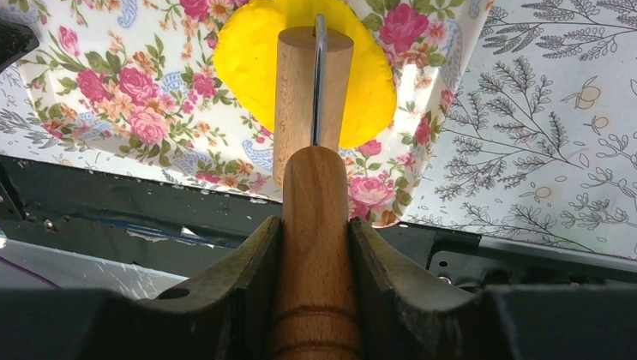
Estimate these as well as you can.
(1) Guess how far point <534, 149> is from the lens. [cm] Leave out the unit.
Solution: 23.0
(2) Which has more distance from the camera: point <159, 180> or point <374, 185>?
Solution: point <159, 180>
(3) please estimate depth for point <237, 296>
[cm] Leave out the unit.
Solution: 7.2
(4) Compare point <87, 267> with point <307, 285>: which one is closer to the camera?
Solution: point <307, 285>
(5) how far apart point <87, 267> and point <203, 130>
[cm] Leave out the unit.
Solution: 27.3
